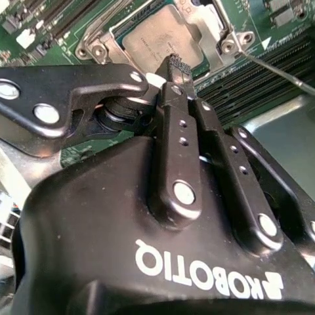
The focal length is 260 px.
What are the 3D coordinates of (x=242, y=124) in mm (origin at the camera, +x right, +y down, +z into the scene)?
(70, -27, 219)

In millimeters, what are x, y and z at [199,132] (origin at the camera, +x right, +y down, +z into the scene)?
(16, -10, 100)

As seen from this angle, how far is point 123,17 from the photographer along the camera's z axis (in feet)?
0.52

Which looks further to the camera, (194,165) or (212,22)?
(212,22)

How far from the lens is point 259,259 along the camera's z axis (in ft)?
0.22

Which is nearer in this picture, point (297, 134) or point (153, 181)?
point (153, 181)

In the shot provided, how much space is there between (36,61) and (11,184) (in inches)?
5.53

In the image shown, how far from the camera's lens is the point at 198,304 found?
47 mm

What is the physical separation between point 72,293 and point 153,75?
10.0 centimetres

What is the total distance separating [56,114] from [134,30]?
0.11 metres

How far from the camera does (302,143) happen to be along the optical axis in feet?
0.60

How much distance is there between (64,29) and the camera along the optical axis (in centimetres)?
15.9

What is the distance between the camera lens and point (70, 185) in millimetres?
57

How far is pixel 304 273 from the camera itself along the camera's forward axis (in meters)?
0.07

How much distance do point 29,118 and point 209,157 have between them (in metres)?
0.06

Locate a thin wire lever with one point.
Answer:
(282, 73)

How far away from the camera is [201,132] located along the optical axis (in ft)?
0.33
